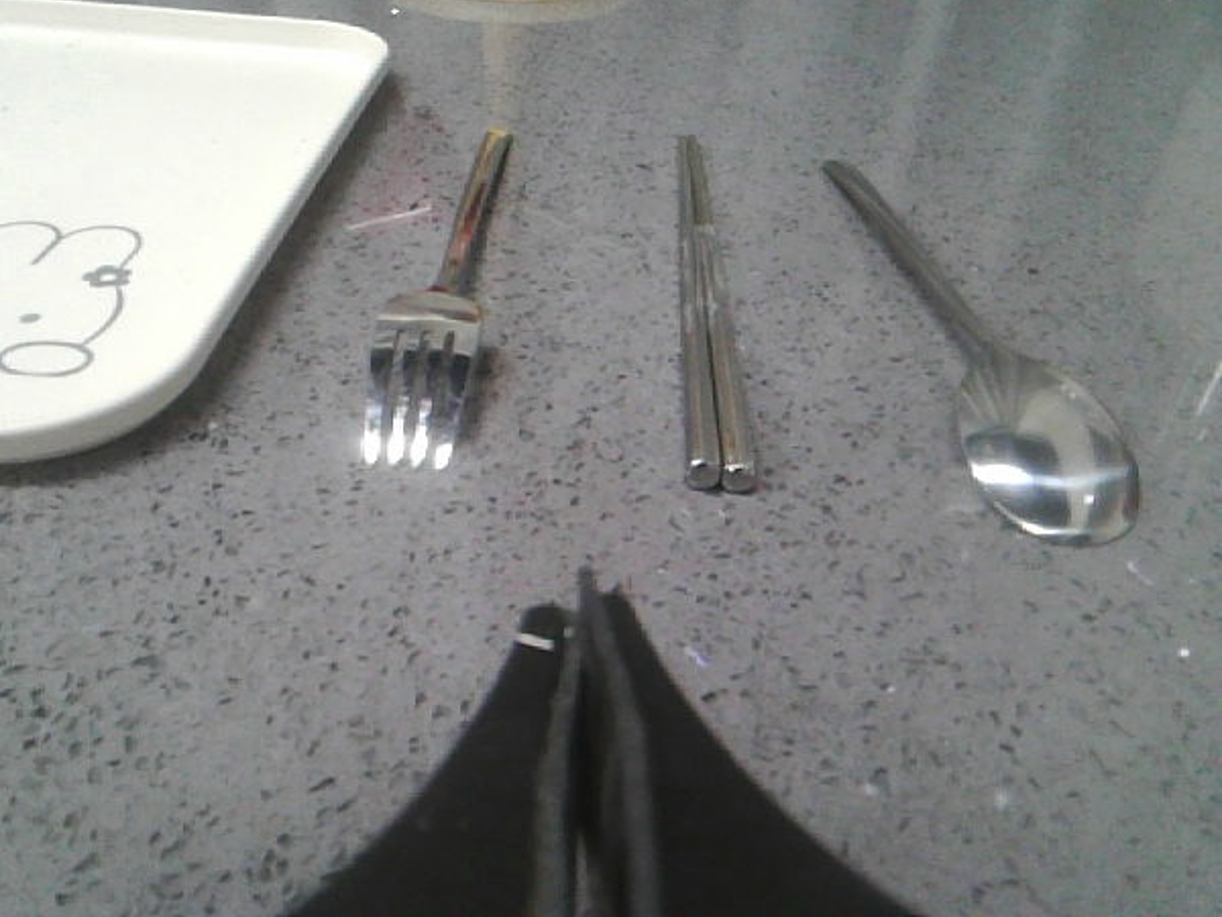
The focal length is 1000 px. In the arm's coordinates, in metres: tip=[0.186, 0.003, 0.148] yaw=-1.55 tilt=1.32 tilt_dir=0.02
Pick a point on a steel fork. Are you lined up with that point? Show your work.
Steel fork: at (430, 339)
Where the gripper would land if it went straight down: (588, 876)
Offset right in the picture ~ -0.034 m
Offset up in the picture ~ 0.114 m
Picture right, in the arm's axes = (cos(yaw), sin(yaw)) = (cos(-1.55), sin(-1.55)) = (0.021, -1.000)
Picture up, in the arm's axes = (-sin(yaw), cos(yaw)) = (1.000, 0.021)
Move = offset right * picture right + offset up * picture up = -0.034 * (0.021, -1.000) + 0.114 * (1.000, 0.021) = (0.113, 0.036) m
Goal = tip + move = (0.186, 0.003) + (0.113, 0.036) = (0.299, 0.039) m
Distance to move = sqrt(0.113**2 + 0.036**2) = 0.119 m
Lined up (within 0.02 m)? 0.119 >= 0.02, so no
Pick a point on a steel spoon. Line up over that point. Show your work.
Steel spoon: at (1009, 400)
Where the gripper would land if it went straight down: (588, 876)
Offset right in the picture ~ 0.100 m
Offset up in the picture ~ 0.118 m
Picture right, in the arm's axes = (cos(yaw), sin(yaw)) = (cos(-1.55), sin(-1.55)) = (0.021, -1.000)
Picture up, in the arm's axes = (-sin(yaw), cos(yaw)) = (1.000, 0.021)
Move = offset right * picture right + offset up * picture up = 0.100 * (0.021, -1.000) + 0.118 * (1.000, 0.021) = (0.120, -0.098) m
Goal = tip + move = (0.186, 0.003) + (0.120, -0.098) = (0.306, -0.095) m
Distance to move = sqrt(0.120**2 + (-0.098)**2) = 0.155 m
Lined up already (within 0.02 m)? 0.155 >= 0.02, so no
